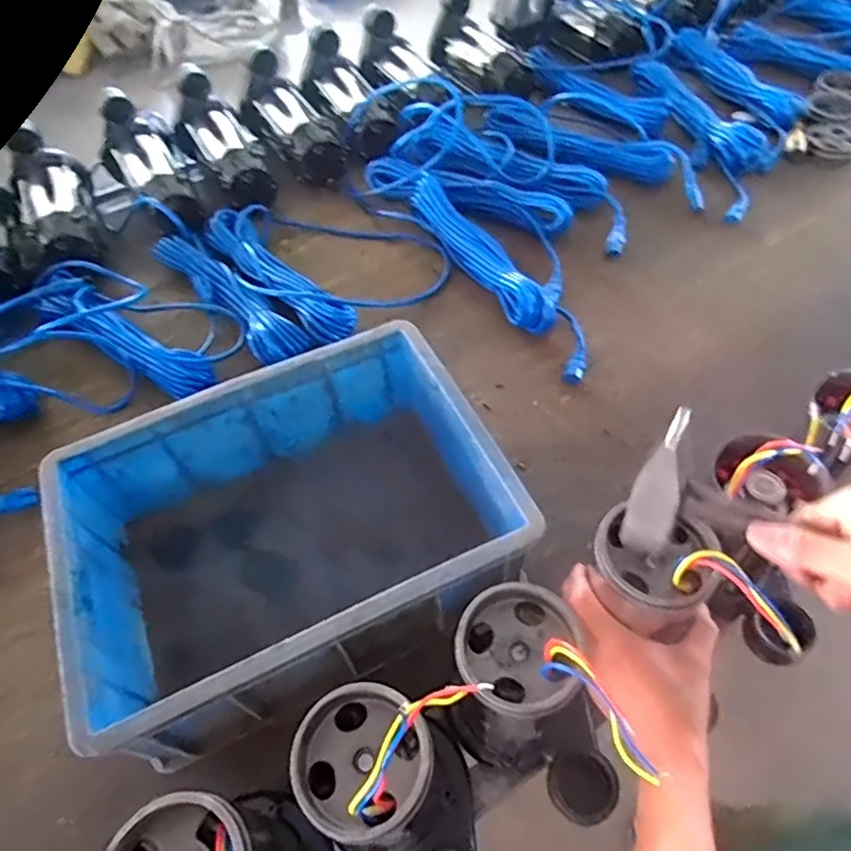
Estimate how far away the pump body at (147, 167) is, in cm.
101.6
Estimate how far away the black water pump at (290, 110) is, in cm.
108.6
